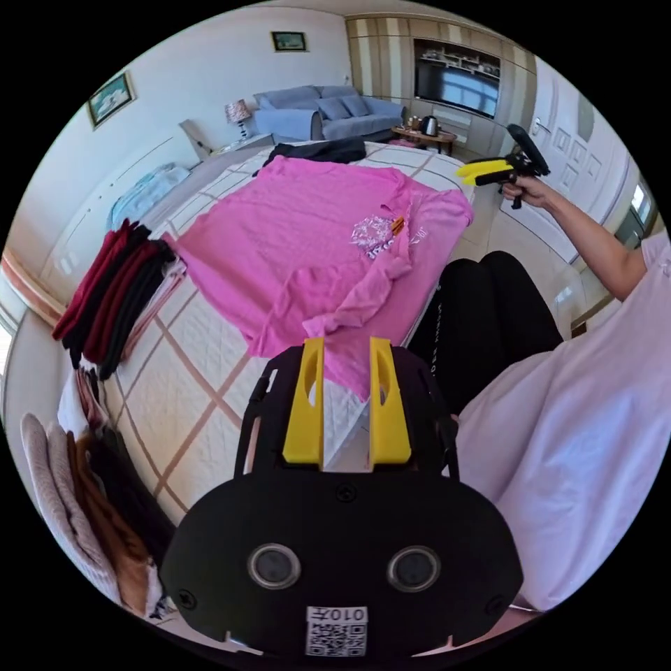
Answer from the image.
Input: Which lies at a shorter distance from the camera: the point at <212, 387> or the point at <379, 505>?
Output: the point at <379, 505>
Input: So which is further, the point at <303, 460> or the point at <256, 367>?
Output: the point at <256, 367>
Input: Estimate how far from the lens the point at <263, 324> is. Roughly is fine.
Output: around 26 cm
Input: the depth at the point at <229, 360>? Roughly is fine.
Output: around 24 cm
